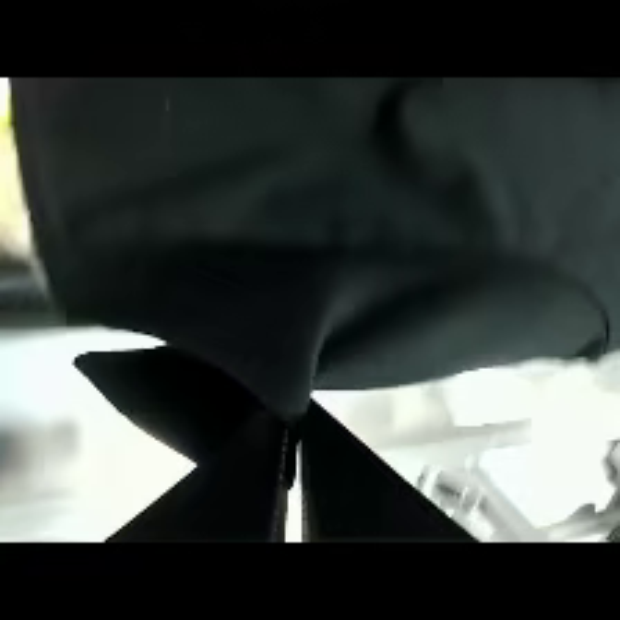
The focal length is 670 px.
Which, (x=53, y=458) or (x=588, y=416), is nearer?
(x=53, y=458)

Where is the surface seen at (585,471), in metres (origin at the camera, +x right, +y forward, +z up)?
(0.238, 0.534, -0.121)

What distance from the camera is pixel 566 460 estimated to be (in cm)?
51.1

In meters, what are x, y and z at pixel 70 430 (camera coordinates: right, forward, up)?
(-0.103, 0.315, -0.052)

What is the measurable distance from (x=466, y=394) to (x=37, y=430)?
0.26m

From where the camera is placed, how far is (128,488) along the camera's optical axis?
346 mm

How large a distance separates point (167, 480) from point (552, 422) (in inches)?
11.10

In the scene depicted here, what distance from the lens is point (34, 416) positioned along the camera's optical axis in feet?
0.99

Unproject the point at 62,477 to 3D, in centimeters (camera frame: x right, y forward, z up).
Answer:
(-11.1, 32.7, -7.7)

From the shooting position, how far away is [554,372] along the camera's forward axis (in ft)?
1.47

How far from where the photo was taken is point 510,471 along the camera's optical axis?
19.08 inches

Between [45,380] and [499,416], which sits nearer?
[45,380]

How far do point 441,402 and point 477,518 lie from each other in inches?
3.09

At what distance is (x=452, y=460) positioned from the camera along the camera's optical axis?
0.44 m

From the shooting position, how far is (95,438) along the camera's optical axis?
1.059 feet

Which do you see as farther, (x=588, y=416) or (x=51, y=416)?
(x=588, y=416)

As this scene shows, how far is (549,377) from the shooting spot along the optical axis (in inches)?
17.74

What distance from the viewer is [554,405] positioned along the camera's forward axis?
1.538 feet

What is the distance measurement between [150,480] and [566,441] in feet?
1.03

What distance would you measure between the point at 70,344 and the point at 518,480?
0.35 meters
